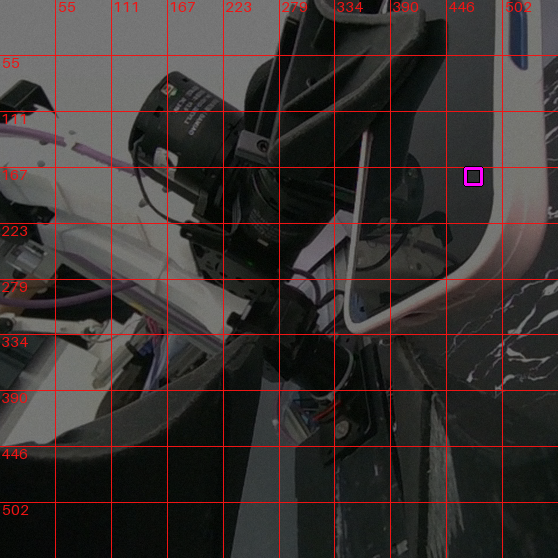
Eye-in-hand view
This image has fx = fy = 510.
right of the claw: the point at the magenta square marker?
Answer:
Yes
